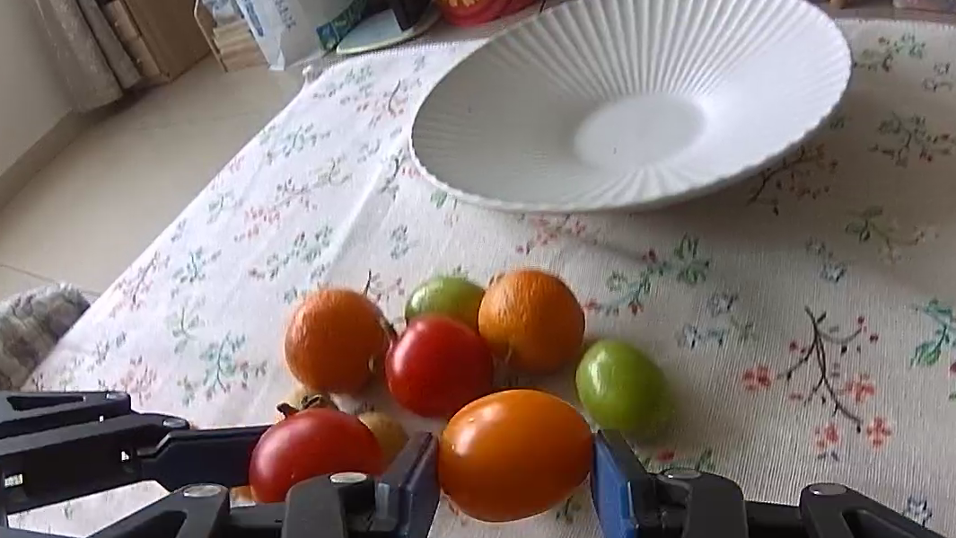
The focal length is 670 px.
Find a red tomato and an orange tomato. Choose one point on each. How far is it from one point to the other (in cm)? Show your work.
Red tomato: pixel (441, 365), depth ≈ 21.9 cm
Orange tomato: pixel (516, 454), depth ≈ 13.4 cm
Difference across the image ≈ 2.6 cm
Depth difference = 21.9 - 13.4 = 8.5 cm
Distance = √(difference across the image² + depth difference²) = √(2.6² + 8.5²) = 8.9 cm
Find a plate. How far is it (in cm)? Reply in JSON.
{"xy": [655, 93], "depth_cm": 32.9}
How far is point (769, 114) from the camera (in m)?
0.26
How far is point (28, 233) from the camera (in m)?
1.47
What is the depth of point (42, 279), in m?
1.23
